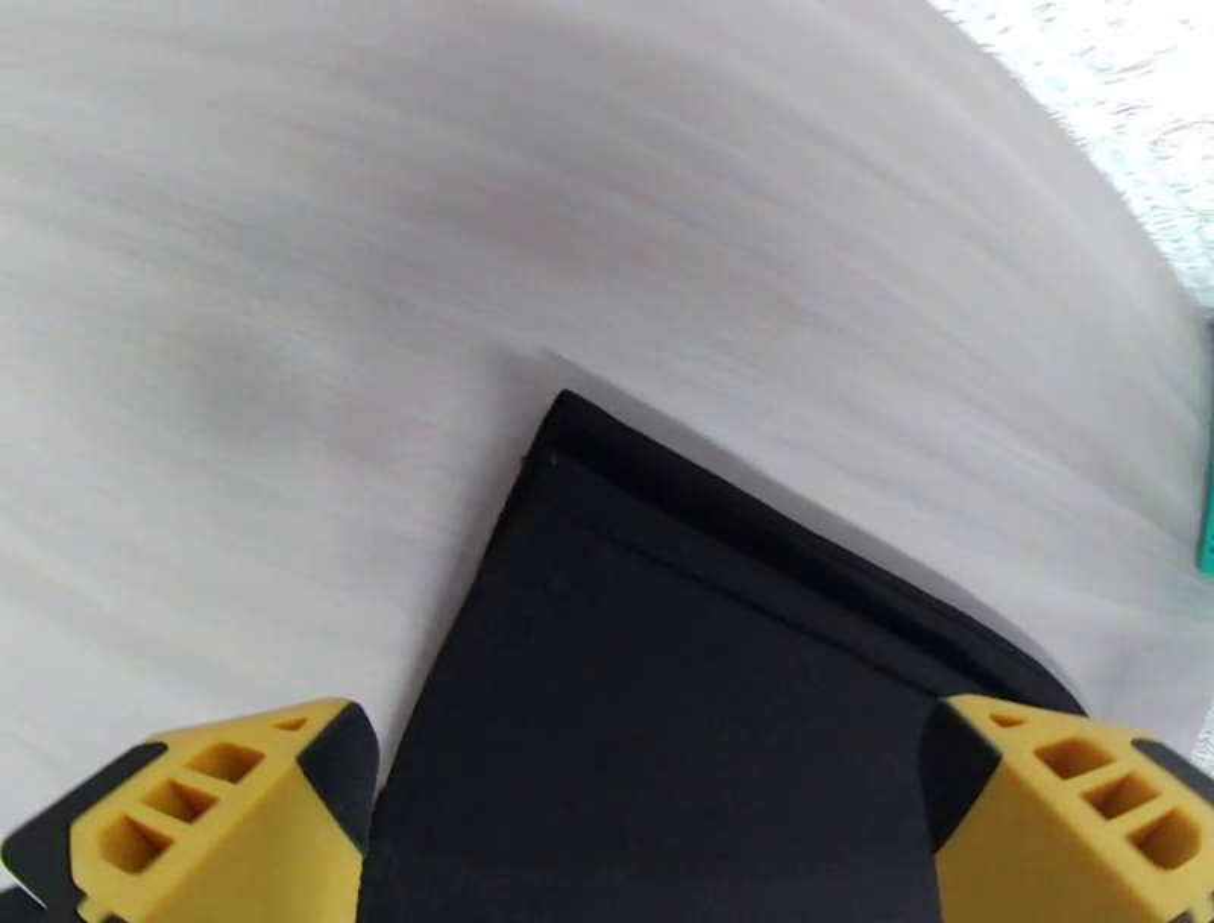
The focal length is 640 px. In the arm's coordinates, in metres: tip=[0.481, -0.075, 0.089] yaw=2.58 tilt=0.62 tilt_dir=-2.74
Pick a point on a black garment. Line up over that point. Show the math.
Black garment: at (682, 685)
Spot straight below the gripper: (528, 637)
Gap right in the image ≈ 0.044 m
Gap up in the image ≈ -0.018 m
Image right, in the arm's axes = (cos(yaw), sin(yaw)) = (cos(2.58), sin(2.58)) = (-0.846, 0.533)
Image up, in the arm's axes = (-sin(yaw), cos(yaw)) = (-0.533, -0.846)
Move = gap right × image right + gap up × image up = 0.044 × (-0.846, 0.533) + (-0.018) × (-0.533, -0.846) = (-0.028, 0.039) m
New position = tip + move = (0.481, -0.075) + (-0.028, 0.039) = (0.453, -0.036) m
Distance to move = √((-0.028)² + 0.039²) = 0.048 m
Lined up before moving (within 0.02 m)? 0.048 ≥ 0.02, so no
